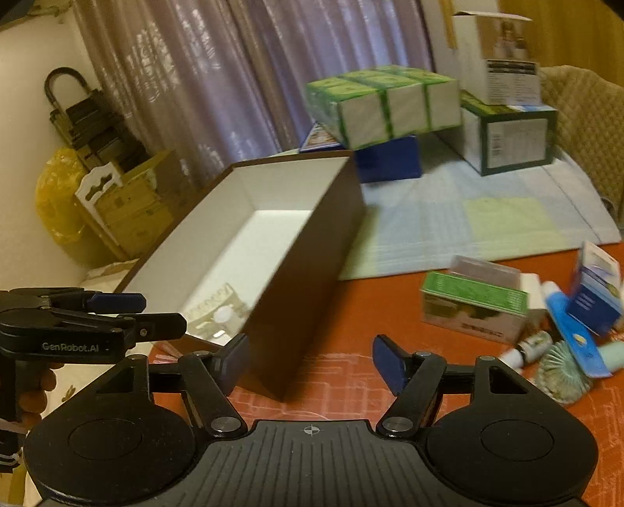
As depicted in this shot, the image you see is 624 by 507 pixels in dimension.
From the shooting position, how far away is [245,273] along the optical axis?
475mm

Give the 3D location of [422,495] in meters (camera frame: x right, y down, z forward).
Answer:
(0.019, 0.040, 0.034)

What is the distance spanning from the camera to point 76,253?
127.2 centimetres

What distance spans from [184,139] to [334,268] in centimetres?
166.9

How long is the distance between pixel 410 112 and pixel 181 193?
3.553 feet

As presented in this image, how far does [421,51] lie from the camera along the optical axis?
1133 millimetres

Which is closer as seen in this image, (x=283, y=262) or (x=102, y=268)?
(x=283, y=262)

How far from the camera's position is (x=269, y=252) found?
494 millimetres

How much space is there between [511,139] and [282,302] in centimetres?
50.8

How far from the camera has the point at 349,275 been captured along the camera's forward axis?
16.05 inches

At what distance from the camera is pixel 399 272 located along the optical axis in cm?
38.4

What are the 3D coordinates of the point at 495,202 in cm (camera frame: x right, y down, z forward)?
(31.1, -9.0, 42.4)

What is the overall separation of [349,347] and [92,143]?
6.120 ft

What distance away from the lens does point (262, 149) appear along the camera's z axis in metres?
1.676

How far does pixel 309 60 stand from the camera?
1286mm

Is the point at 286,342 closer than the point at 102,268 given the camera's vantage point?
Yes

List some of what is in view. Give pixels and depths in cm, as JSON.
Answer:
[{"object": "small clutter", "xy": [547, 312], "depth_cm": 24.3}, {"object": "orange worktop", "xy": [382, 312], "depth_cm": 34.9}]

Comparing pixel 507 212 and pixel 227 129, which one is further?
pixel 227 129
